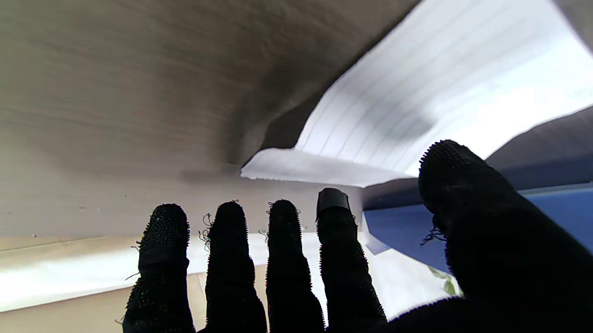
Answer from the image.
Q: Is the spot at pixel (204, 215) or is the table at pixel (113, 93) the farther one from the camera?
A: The spot at pixel (204, 215).
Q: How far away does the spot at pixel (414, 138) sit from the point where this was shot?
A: 11.3 cm.
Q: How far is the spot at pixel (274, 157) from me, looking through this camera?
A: 13.1 cm.
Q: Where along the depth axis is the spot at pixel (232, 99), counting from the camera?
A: 8.2 cm.
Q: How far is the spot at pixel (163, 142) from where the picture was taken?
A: 10.5 cm.
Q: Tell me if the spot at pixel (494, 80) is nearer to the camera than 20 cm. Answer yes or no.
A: Yes.
